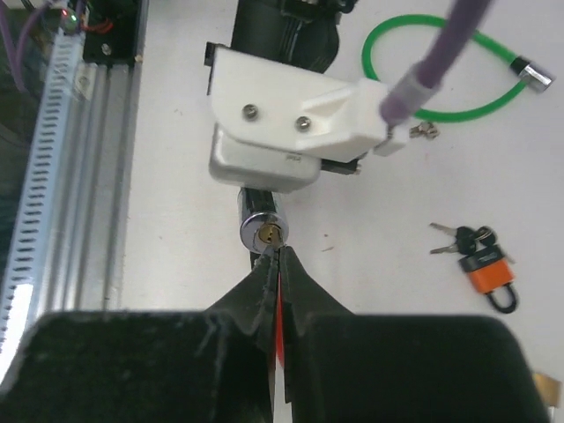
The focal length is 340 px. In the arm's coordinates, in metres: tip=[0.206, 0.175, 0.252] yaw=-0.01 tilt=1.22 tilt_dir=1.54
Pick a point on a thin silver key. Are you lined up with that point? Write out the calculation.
Thin silver key: at (277, 239)
Spot straight below the gripper: (270, 303)
Gap right in the image ≈ 0.000 m
Gap up in the image ≈ 0.012 m
Image right, in the arm's axes = (cos(yaw), sin(yaw)) = (cos(-0.01), sin(-0.01)) = (1.000, -0.010)
Image up, in the arm's axes = (-sin(yaw), cos(yaw)) = (0.010, 1.000)
Move = gap right * image right + gap up * image up = 0.000 * (1.000, -0.010) + 0.012 * (0.010, 1.000) = (0.000, 0.012) m
Target = tip + move = (0.206, 0.175) + (0.000, 0.012) = (0.206, 0.187) m
Length of the move = sqrt(0.000^2 + 0.012^2) = 0.012 m
Lined up (within 0.02 m)? 0.012 < 0.02, so yes
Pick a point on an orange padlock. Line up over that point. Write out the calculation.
Orange padlock: at (486, 269)
Spot straight below the gripper: (270, 303)
Gap right in the image ≈ 0.236 m
Gap up in the image ≈ 0.034 m
Image right, in the arm's axes = (cos(yaw), sin(yaw)) = (cos(-0.01), sin(-0.01)) = (1.000, -0.010)
Image up, in the arm's axes = (-sin(yaw), cos(yaw)) = (0.010, 1.000)
Move = gap right * image right + gap up * image up = 0.236 * (1.000, -0.010) + 0.034 * (0.010, 1.000) = (0.236, 0.032) m
Target = tip + move = (0.206, 0.175) + (0.236, 0.032) = (0.442, 0.207) m
Length of the move = sqrt(0.236^2 + 0.032^2) = 0.238 m
Lined up already (within 0.02 m)? 0.238 >= 0.02, so no
